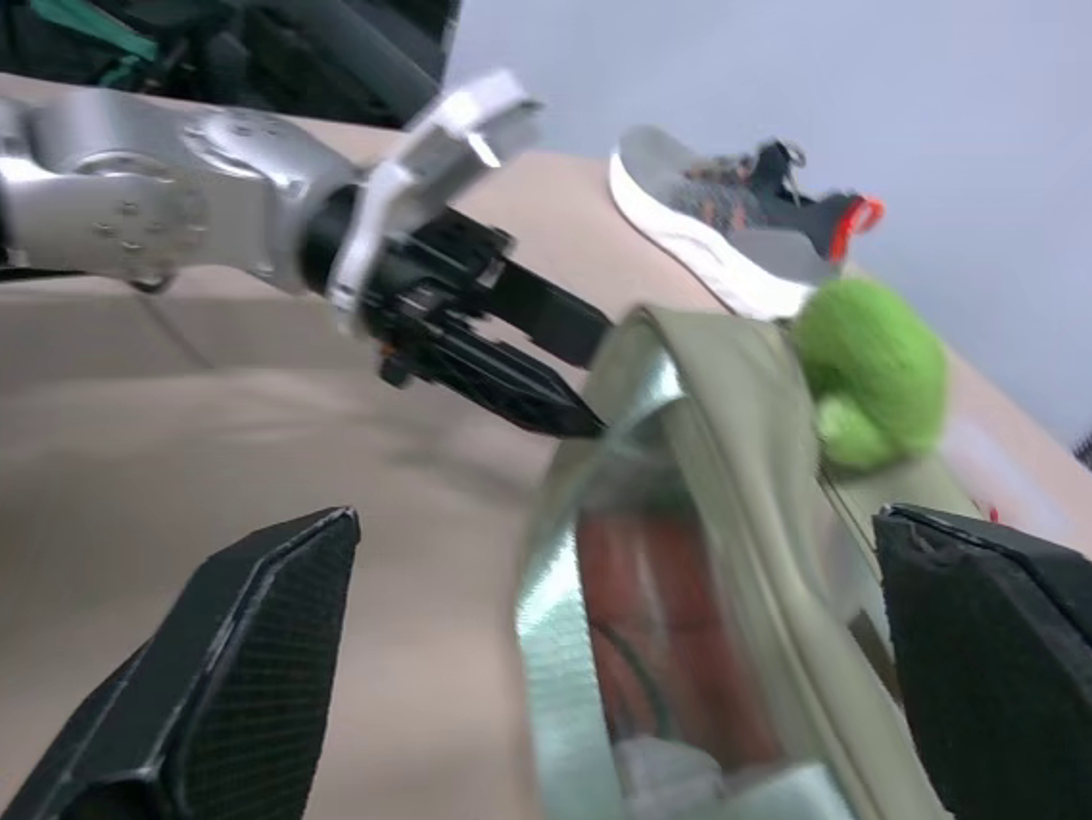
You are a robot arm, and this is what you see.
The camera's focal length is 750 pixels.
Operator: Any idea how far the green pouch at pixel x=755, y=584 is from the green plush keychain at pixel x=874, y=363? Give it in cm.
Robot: That's roughly 8.7 centimeters.
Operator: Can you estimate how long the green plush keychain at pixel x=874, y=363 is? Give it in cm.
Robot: It measures roughly 6.2 centimeters.
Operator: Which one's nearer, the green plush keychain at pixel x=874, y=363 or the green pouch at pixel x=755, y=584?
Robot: The green pouch is closer.
